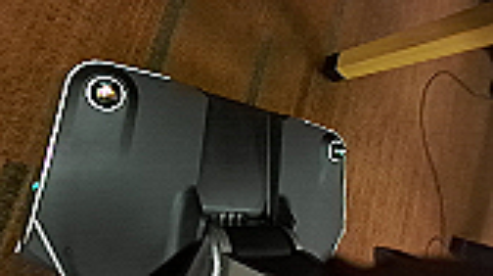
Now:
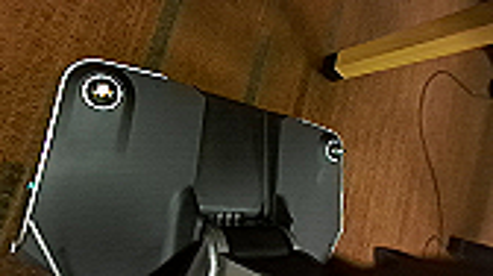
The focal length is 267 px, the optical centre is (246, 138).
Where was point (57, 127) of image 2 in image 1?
[61, 128]
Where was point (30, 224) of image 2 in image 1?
[36, 223]
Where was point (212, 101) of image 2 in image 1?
[215, 101]
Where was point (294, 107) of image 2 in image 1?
[296, 107]
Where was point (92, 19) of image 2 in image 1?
[95, 19]
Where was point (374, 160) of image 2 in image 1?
[376, 160]
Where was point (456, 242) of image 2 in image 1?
[458, 242]
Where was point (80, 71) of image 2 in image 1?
[83, 74]
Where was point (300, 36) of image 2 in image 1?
[302, 36]
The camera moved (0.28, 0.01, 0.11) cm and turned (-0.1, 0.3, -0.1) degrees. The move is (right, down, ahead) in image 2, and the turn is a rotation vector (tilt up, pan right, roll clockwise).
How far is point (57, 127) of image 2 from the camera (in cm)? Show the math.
In image 1: (61, 128)
Lens distortion: small
Without the rotation = (61, 128) rotated by (0.1, -0.3, 0.1) degrees = (59, 127)
Parallax in x = 59 - 57 = 2 px, too small to triangulate
Depth ~ 38.2 cm
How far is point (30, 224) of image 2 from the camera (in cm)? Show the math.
In image 1: (36, 223)
Lens distortion: small
Without the rotation = (36, 223) rotated by (0.1, -0.3, 0.1) degrees = (34, 222)
Parallax in x = 34 - 30 = 4 px, too small to triangulate
Depth ~ 36.2 cm
